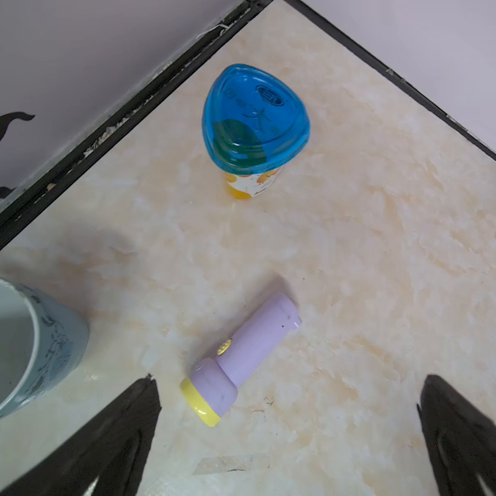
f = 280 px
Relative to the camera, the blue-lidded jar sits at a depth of 236 mm.
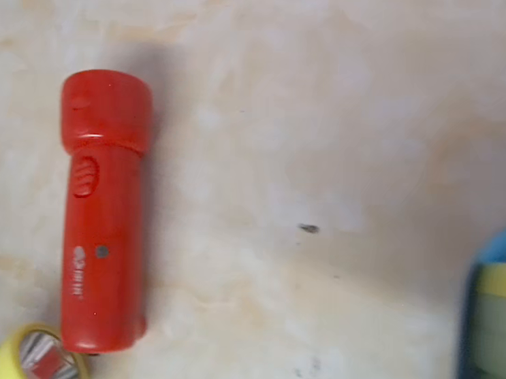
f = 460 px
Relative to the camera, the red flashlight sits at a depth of 214 mm.
